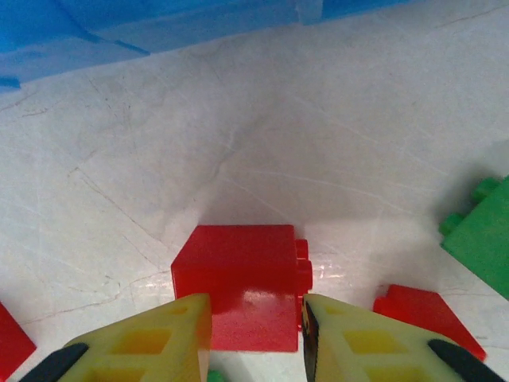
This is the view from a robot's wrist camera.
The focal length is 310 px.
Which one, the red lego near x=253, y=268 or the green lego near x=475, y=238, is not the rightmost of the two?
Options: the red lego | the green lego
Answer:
the red lego
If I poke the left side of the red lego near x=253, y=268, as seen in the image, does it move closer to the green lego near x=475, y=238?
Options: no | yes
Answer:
yes
